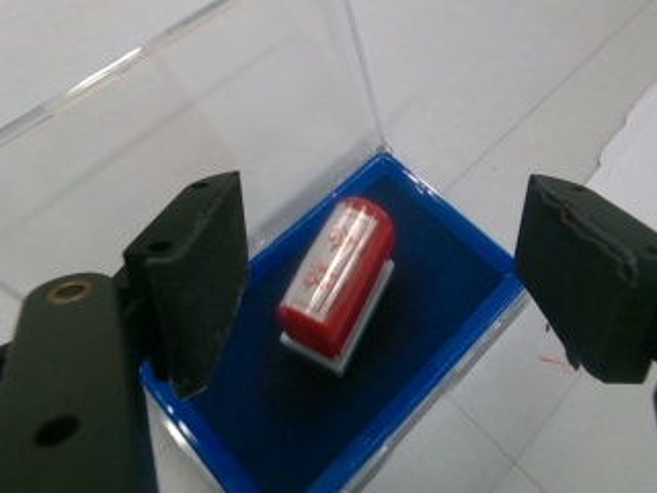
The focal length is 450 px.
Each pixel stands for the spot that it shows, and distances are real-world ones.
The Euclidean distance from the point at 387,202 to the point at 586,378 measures 11 cm.
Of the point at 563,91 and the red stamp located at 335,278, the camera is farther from the point at 563,91.
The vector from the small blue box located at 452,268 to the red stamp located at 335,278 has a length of 7 cm.
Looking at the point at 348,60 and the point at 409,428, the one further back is the point at 348,60.
